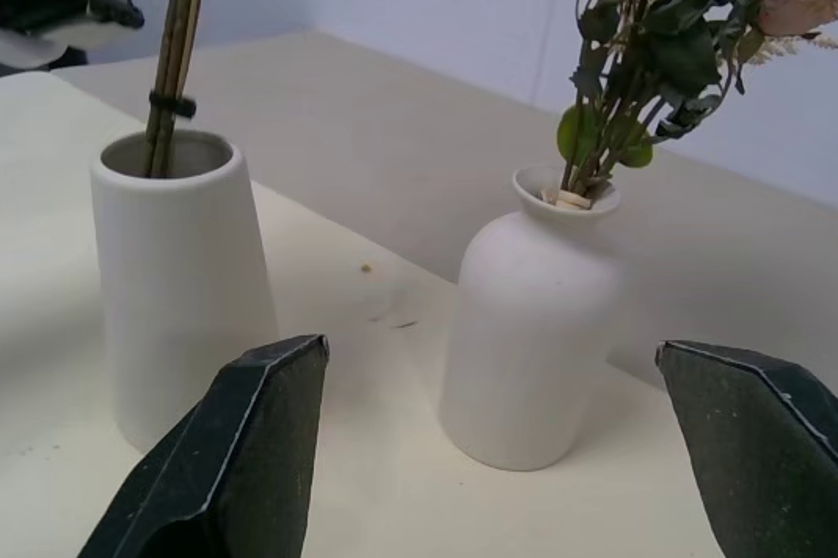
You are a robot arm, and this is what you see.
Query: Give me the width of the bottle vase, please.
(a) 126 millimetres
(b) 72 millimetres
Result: (b) 72 millimetres
